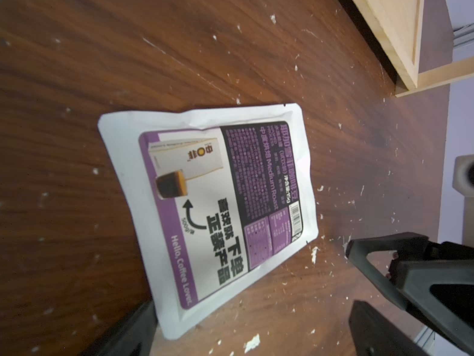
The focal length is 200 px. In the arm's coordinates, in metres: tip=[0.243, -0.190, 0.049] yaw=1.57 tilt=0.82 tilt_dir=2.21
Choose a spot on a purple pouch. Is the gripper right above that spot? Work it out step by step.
Purple pouch: at (209, 210)
Where the gripper would land: (226, 286)
Offset right in the image ≈ -0.010 m
Offset up in the image ≈ 0.040 m
Image right, in the arm's axes = (cos(yaw), sin(yaw)) = (cos(1.57), sin(1.57)) = (0.001, 1.000)
Image up, in the arm's axes = (-sin(yaw), cos(yaw)) = (-1.000, 0.001)
Move = offset right × image right + offset up × image up = -0.010 × (0.001, 1.000) + 0.040 × (-1.000, 0.001) = (-0.040, -0.010) m
Target = tip + move = (0.243, -0.190) + (-0.040, -0.010) = (0.203, -0.200) m
Length of the move = √((-0.040)² + (-0.010)²) = 0.041 m
Lined up (within 0.02 m)? 0.041 ≥ 0.02, so no
